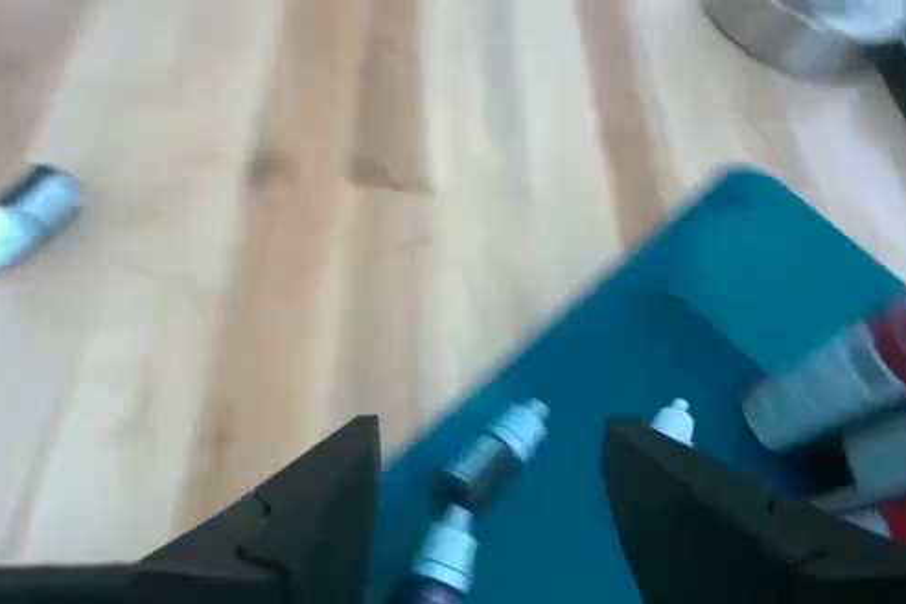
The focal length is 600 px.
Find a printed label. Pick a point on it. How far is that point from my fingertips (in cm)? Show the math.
Where the fingertips would meet: at (491, 437), depth: about 10.9 cm
Printed label: at (844, 385), depth: about 20.3 cm
Ahead = object depth - fingertip depth = 20.3 - 10.9 = 9.4 cm
Right of the fingertips: about 13.0 cm
Down from the fingertips: about -0.1 cm
Straight-line distance = sqrt(ahead^2 + right^2 + down^2) = sqrt(9.4^2 + 13.0^2 + (-0.1)^2) = 16.0 cm
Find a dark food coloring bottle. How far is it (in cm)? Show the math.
Pixel: (442, 568)
Edge pixels: (414, 580), (469, 589)
Size in the image = sqrt((469 - 414)^2 + (589 - 580)^2) = 56 px
Real size: about 1.7 cm
Depth = focal length * real size / size in the image = 600 * 1.7 / 56 = 18.2 cm
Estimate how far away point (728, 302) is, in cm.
26.0
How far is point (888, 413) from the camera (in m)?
0.200
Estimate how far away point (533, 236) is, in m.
0.277
